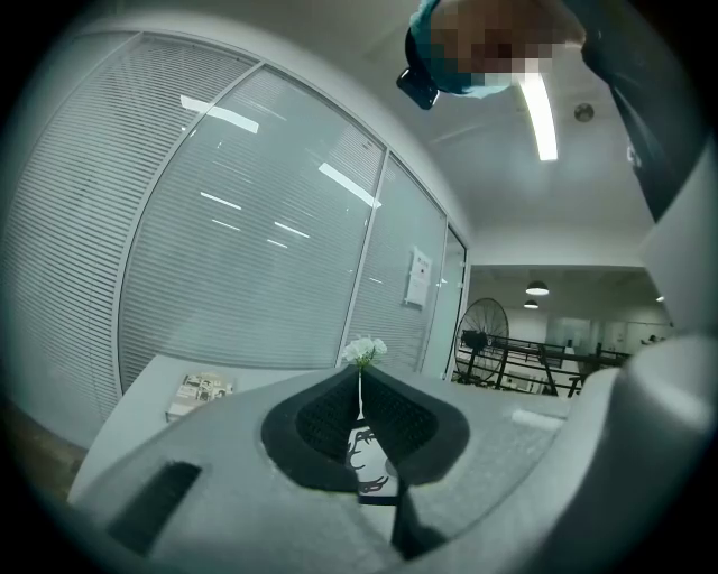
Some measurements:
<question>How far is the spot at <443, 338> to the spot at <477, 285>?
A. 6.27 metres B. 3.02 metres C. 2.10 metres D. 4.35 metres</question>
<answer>D</answer>
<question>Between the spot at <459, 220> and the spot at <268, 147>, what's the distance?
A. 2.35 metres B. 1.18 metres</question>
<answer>A</answer>
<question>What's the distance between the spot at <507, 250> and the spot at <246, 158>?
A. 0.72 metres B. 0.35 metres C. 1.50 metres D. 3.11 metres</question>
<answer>D</answer>
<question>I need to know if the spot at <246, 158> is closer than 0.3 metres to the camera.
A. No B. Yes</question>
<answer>A</answer>
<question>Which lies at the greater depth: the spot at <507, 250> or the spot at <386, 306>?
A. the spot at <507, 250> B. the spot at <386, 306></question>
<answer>A</answer>
